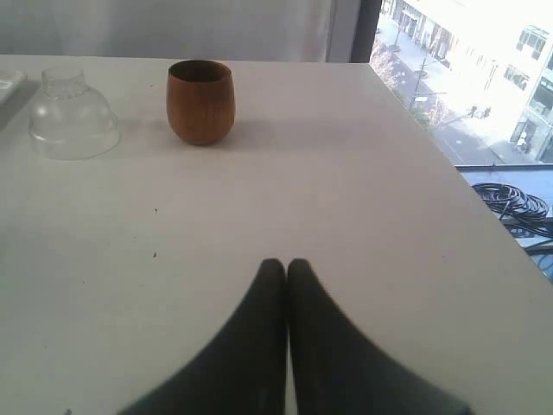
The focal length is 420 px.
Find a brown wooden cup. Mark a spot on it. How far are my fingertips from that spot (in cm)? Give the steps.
Where the fingertips would meet: pixel (281, 307), depth ≈ 12.0 cm
Brown wooden cup: pixel (200, 88), depth ≈ 44.3 cm
Ahead = object depth − fingertip depth = 44.3 − 12.0 = 32.3 cm
Right of the fingertips ≈ -7.9 cm
Down from the fingertips ≈ -13.7 cm
Total distance = √(ahead² + right² + down²) = √(32.3² + (-7.9)² + (-13.7)²) = 36.0 cm
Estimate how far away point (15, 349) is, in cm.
27.0
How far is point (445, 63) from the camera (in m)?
2.046
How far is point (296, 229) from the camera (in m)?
0.389
